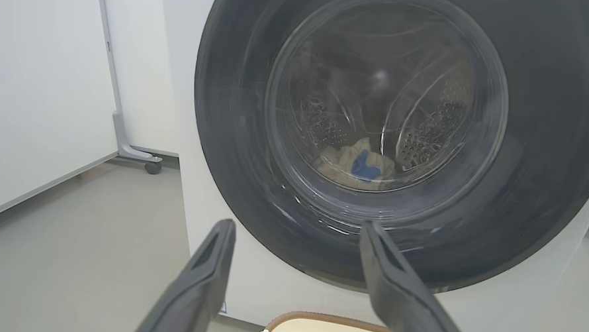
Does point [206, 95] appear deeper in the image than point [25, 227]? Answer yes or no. no
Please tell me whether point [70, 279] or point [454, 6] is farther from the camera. point [70, 279]
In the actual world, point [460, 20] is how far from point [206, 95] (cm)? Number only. 31.9
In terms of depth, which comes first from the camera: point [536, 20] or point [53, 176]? point [536, 20]
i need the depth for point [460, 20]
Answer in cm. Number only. 36.1
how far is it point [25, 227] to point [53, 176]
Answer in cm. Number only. 22.1
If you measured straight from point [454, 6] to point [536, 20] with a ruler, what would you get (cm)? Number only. 8.1
